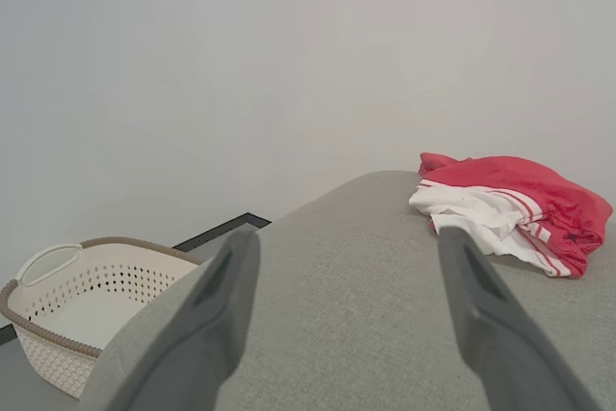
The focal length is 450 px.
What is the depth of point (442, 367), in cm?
30.5
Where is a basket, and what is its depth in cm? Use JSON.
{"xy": [88, 307], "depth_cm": 74.9}
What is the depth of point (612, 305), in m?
0.343
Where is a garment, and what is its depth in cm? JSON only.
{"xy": [516, 209], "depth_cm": 42.3}
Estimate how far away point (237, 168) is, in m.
1.063
